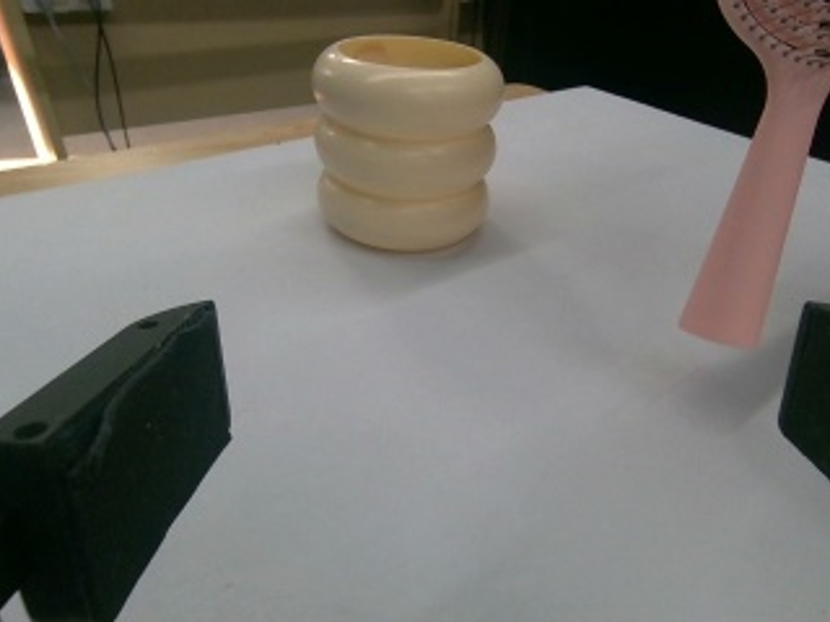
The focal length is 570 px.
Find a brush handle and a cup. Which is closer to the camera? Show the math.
Brush handle: at (724, 314), depth: about 22.2 cm
Cup: at (408, 89), depth: about 26.8 cm
Comparison: 22.2 < 26.8
Answer: brush handle
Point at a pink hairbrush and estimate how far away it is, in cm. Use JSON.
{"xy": [813, 37], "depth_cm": 19.7}
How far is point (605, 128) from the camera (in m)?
0.538
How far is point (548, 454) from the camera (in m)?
0.214
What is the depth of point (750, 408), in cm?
24.3
